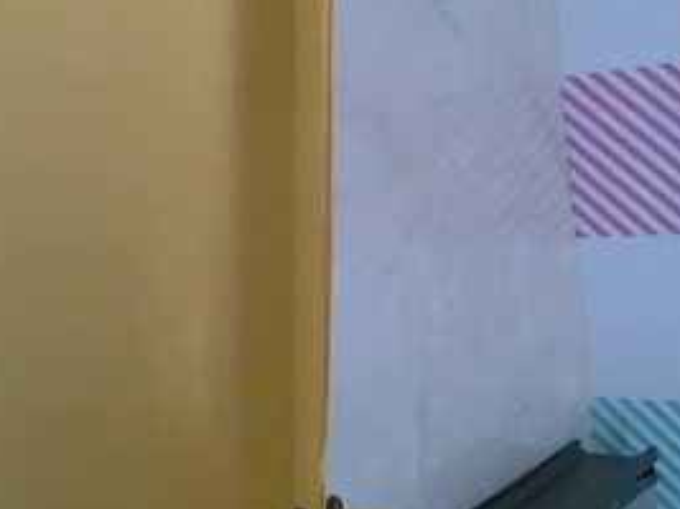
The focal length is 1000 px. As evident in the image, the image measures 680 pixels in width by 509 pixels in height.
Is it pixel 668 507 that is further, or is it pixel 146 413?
pixel 668 507

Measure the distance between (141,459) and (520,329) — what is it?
0.357 meters

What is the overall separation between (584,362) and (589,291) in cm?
3.9

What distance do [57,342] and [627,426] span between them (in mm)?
456

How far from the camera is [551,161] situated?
52.2 cm

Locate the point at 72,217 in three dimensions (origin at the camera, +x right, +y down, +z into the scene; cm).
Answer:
(-4.0, -0.6, 14.7)

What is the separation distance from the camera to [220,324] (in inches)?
5.89

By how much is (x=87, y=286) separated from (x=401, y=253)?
0.831 ft

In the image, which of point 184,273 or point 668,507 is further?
point 668,507

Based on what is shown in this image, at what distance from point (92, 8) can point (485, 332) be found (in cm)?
32.9

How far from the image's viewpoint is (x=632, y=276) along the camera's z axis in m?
0.536

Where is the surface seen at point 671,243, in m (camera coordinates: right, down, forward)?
(0.170, -0.006, 0.522)

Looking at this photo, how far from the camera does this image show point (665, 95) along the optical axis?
511 mm

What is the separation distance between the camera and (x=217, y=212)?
151 mm

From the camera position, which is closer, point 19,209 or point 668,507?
point 19,209

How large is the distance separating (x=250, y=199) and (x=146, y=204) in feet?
0.052

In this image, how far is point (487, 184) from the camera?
0.460 metres

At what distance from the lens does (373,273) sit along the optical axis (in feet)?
1.229

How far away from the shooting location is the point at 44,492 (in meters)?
0.145

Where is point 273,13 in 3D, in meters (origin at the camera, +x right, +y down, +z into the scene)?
(-0.010, -0.038, 0.154)

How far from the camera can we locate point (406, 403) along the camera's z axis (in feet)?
1.293
